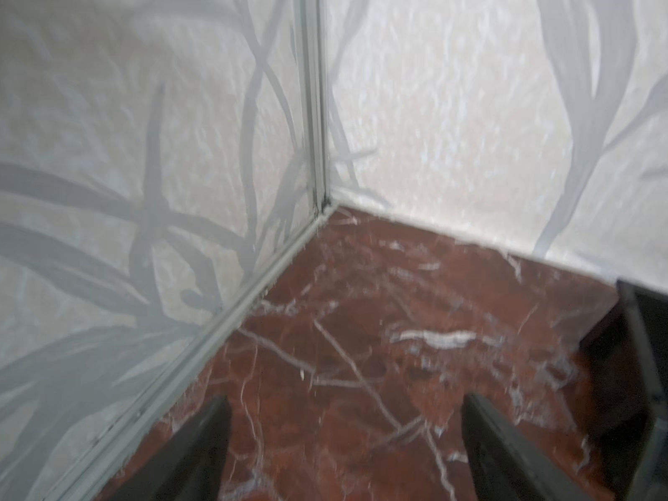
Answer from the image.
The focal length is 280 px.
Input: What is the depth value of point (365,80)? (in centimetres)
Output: 41.4
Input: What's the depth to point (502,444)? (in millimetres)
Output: 69
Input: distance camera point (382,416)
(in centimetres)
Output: 26.2
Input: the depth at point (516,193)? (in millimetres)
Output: 406
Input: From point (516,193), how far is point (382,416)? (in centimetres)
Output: 34.9
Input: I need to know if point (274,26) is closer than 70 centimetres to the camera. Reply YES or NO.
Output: YES
